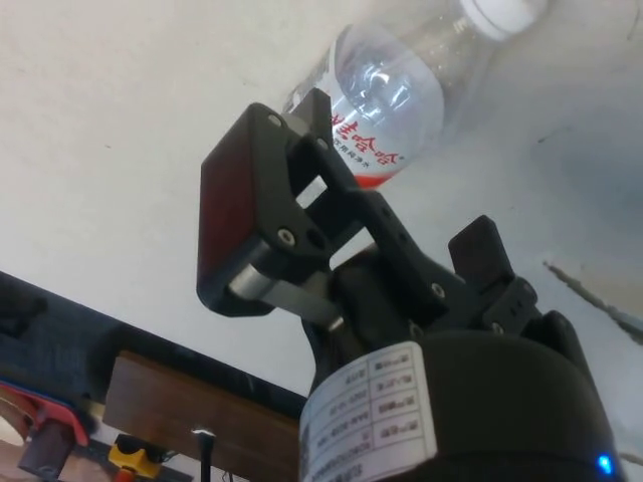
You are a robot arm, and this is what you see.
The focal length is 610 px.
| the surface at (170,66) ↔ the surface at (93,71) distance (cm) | 5.4 |
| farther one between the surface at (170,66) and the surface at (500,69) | surface at (170,66) |
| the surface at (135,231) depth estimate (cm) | 50.1 |
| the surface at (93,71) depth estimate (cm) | 36.9 |
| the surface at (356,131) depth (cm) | 26.5 |
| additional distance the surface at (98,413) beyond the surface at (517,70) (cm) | 89.4 |
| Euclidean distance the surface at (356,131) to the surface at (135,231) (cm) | 29.2 |
